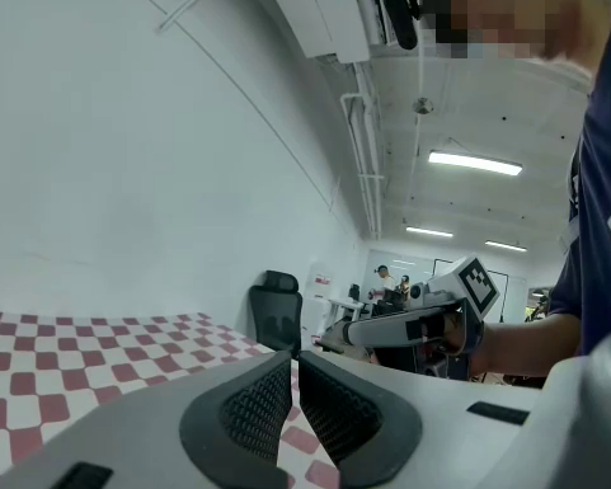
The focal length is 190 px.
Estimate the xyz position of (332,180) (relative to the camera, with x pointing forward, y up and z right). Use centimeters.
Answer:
(265.1, 90.2, 38.1)

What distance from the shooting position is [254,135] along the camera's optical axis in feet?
3.904

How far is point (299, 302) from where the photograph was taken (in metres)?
1.627

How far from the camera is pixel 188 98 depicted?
71.6 centimetres

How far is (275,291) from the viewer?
4.859 ft

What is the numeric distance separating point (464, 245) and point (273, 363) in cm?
613.8

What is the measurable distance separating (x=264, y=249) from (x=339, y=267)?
239.9 cm

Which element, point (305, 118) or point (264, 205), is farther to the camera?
point (305, 118)

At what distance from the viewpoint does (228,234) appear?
3.682 ft

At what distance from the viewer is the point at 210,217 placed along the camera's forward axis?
0.987 meters

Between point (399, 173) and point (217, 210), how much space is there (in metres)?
4.068

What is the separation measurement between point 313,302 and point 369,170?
6.574 ft

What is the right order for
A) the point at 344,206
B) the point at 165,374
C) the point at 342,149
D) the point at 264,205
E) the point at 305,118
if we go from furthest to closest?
the point at 344,206
the point at 342,149
the point at 305,118
the point at 264,205
the point at 165,374

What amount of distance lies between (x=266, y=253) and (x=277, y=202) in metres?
0.431

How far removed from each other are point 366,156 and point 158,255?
2.527 m

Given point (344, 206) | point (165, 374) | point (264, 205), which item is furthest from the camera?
point (344, 206)

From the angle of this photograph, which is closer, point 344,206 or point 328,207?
point 328,207

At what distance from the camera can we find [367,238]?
17.123 ft

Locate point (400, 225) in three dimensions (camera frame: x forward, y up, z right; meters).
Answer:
(5.026, 0.540, 2.628)

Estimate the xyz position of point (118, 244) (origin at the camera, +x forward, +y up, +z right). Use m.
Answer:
(0.565, 0.009, -0.733)

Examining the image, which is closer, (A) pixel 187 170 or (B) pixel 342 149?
(A) pixel 187 170

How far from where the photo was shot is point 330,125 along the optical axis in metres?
2.374

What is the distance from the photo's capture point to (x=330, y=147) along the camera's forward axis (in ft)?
8.084
